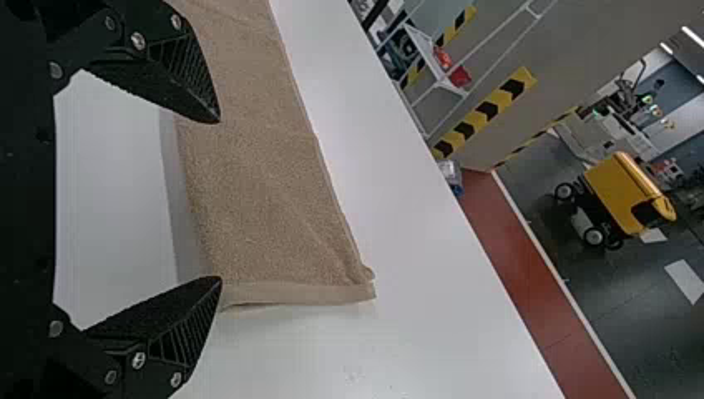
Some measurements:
Q1. From this vantage point, how far off is the yellow wheeled machine at 626,192?
A. 5.85 meters B. 3.39 meters
A1. B. 3.39 meters

Q2. How far away does the smooth hem at 299,293 sit from the point where this was shot?
A. 0.31 meters B. 0.17 meters
A2. A. 0.31 meters

Q3. From the yellow wheeled machine at 626,192, how far is the surface at 545,138?
A. 1.10 meters B. 2.01 meters
A3. B. 2.01 meters

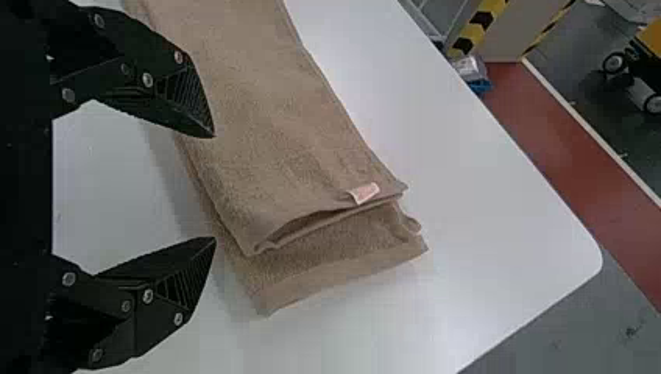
Q4. From this vantage point, how far off is the surface at 282,14?
A. 0.43 meters B. 1.42 meters C. 0.78 meters
A4. A. 0.43 meters

Q5. How far away does the towel at 287,125 sit from the point where this was shot?
A. 0.63 meters B. 0.33 meters C. 1.17 meters
A5. B. 0.33 meters

Q6. From the surface at 217,303, how far is the towel at 287,125?
A. 0.18 meters B. 0.10 meters
A6. A. 0.18 meters

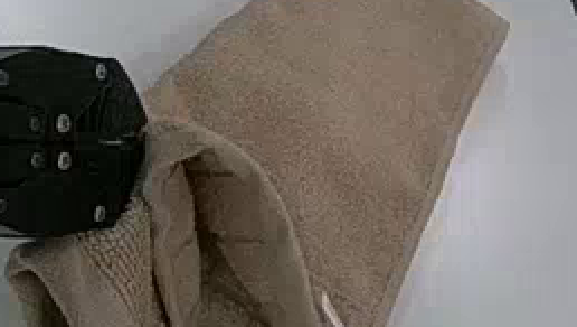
Q7. From this vantage point, how far off is the small white tag at 338,323?
A. 0.36 meters B. 0.24 meters C. 0.55 meters D. 0.83 meters
A7. B. 0.24 meters

Q8. How far away does the surface at 262,285 sit from the point where this was shot?
A. 0.22 meters B. 0.46 meters
A8. A. 0.22 meters

Q9. From the surface at 370,99, how far is the surface at 477,155?
A. 0.06 meters B. 0.10 meters
A9. B. 0.10 meters

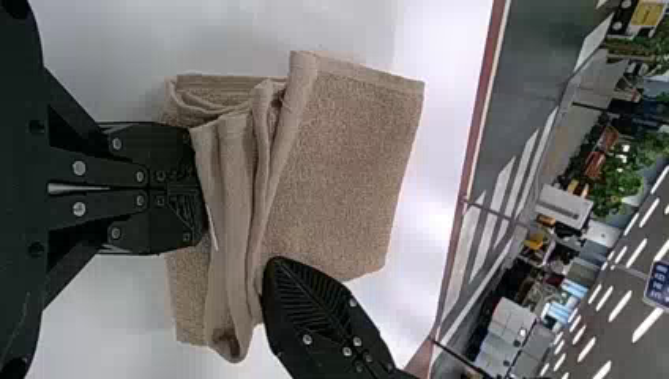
Q10. From this vantage point, how far off is the surface at 186,73?
A. 0.18 meters B. 0.35 meters
A10. A. 0.18 meters

Q11. How far away does the surface at 227,201 sit from the point where this was shot?
A. 0.49 meters B. 0.18 meters C. 0.79 meters D. 0.30 meters
A11. B. 0.18 meters

Q12. From the surface at 545,46, how far is the surface at 605,76?
A. 2.63 meters B. 4.77 meters
A12. B. 4.77 meters

